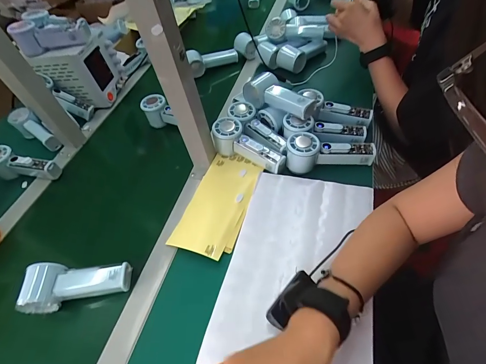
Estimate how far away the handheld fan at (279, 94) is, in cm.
55.9
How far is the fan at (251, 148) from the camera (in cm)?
53.3
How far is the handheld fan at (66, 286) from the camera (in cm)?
41.4
